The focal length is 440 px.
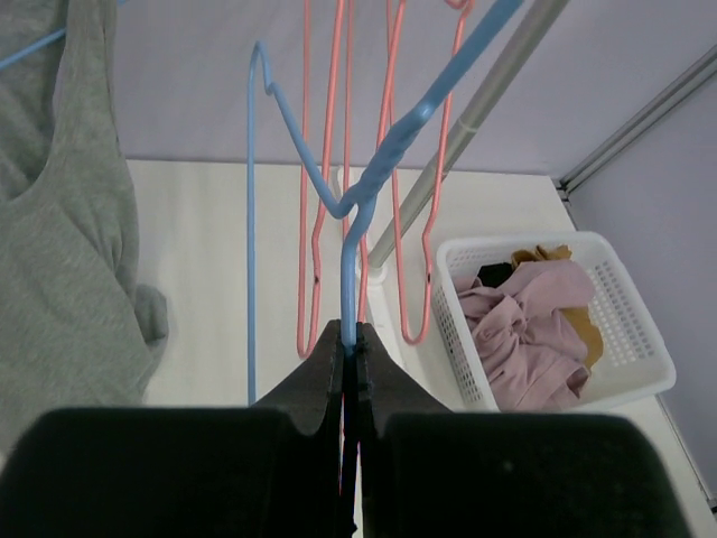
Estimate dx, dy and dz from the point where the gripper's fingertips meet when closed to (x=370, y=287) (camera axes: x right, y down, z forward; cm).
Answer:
(1.6, 0.2, 48.2)

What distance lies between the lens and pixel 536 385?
54.1cm

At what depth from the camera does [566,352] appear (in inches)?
22.31

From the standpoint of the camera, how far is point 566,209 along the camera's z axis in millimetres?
940

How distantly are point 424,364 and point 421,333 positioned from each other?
0.149 feet

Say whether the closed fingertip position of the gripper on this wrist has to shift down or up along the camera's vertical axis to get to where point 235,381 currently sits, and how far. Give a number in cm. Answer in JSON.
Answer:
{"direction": "down", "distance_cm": 11.3}

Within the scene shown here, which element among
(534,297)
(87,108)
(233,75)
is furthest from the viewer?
(534,297)

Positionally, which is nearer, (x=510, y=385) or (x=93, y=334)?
(x=93, y=334)

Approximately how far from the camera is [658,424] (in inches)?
28.51

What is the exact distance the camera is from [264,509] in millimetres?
30

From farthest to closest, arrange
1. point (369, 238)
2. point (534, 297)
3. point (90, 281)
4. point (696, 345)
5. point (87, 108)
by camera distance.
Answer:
point (696, 345) > point (369, 238) > point (534, 297) > point (90, 281) > point (87, 108)

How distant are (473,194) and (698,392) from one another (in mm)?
526

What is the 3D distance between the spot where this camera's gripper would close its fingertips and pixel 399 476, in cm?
11.6

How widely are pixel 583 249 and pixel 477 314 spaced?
0.910ft

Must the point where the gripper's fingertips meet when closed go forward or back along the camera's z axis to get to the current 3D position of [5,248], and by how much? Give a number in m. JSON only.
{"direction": "forward", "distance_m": 0.173}

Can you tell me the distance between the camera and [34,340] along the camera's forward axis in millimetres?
390

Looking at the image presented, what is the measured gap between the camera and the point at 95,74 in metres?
0.33

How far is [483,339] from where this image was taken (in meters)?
0.56

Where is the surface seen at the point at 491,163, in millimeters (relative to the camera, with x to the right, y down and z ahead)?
(255, -214, 847)

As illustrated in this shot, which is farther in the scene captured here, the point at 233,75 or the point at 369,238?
the point at 369,238

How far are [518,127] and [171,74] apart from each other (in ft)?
1.83

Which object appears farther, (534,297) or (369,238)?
(369,238)

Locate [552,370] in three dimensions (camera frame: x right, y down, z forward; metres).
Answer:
(0.242, 0.122, 0.546)

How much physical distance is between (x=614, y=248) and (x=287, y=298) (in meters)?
0.69

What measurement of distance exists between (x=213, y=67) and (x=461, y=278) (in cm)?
43.5

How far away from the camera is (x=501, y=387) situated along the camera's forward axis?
0.54 meters

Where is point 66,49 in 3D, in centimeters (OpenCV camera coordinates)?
(-20.6, -15.6, 30.2)
